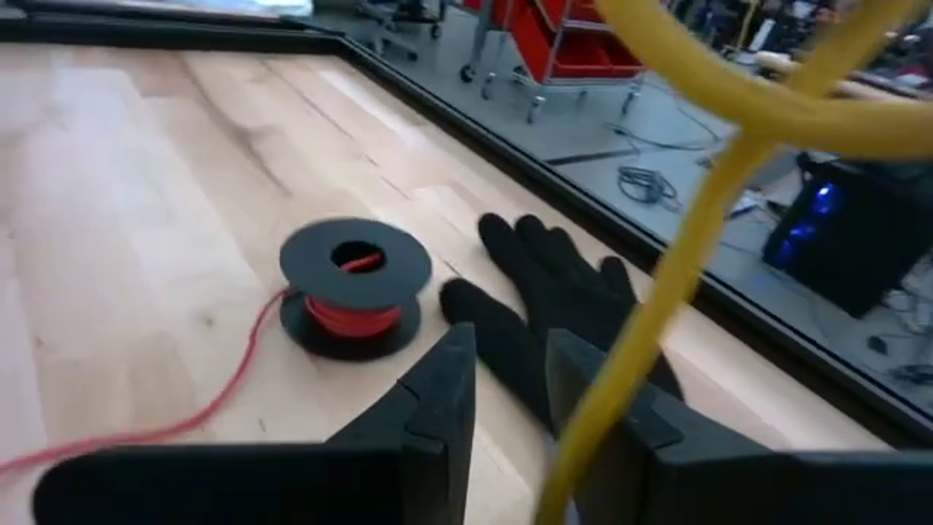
the black glove near (578, 299) left-right relation to gripper ... Right
remaining fingertip advance to the black glove near (578, 299) ... 0.137 metres
the small black spool near (338, 241) left-right relation to gripper ... Left
